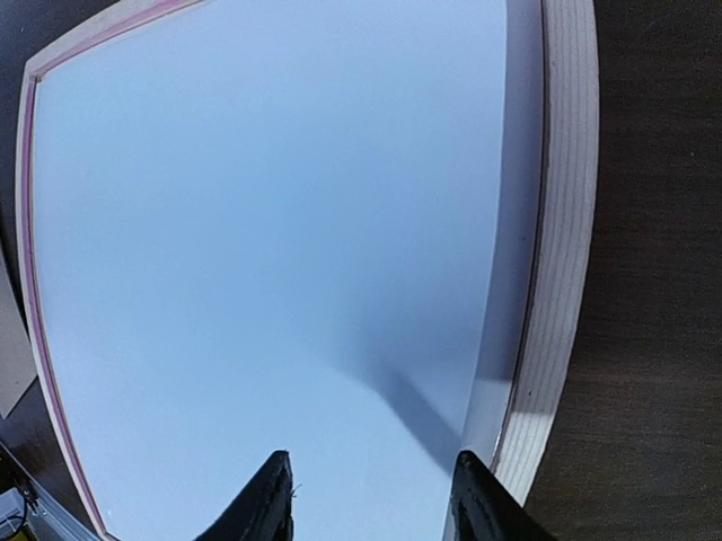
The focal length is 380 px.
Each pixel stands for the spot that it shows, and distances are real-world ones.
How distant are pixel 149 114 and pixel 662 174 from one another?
20.8cm

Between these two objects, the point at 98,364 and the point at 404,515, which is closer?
the point at 404,515

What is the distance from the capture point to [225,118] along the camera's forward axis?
0.136m

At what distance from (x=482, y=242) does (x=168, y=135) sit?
137 millimetres

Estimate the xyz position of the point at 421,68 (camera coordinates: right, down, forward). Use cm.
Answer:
(1.7, -6.3, 10.9)

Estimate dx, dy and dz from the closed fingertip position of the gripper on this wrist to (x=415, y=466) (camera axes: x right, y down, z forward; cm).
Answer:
(1.7, 2.2, 4.3)

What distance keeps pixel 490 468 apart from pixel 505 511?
6.7 cm

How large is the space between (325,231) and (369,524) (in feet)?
0.431

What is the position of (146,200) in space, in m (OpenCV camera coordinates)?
(-0.103, -0.032, 0.157)

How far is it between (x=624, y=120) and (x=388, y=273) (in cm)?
9.4

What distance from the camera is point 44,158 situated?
0.188 metres

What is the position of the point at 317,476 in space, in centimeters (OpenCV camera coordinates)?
(-2.2, 9.2, 15.2)

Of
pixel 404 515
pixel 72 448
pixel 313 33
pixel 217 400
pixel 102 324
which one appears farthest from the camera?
pixel 72 448

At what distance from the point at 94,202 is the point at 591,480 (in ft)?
0.901

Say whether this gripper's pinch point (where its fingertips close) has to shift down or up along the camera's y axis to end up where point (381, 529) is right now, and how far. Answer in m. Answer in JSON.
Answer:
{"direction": "down", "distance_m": 0.064}

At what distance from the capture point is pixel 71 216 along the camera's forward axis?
0.184m

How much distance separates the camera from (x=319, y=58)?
0.388 feet

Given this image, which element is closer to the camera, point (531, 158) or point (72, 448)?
point (531, 158)

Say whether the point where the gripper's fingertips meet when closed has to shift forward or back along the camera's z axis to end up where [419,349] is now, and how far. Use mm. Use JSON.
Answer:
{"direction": "forward", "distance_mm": 36}

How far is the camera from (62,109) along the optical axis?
0.174 m

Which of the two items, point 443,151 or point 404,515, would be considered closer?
point 443,151

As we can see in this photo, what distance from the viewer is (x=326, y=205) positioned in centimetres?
12.9

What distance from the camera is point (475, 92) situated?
0.105 meters

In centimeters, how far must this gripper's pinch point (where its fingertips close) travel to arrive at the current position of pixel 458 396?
4.6

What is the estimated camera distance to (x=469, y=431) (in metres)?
0.125

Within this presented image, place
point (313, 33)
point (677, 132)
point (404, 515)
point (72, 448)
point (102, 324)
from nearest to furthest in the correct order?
point (677, 132)
point (313, 33)
point (404, 515)
point (102, 324)
point (72, 448)

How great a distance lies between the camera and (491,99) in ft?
0.343
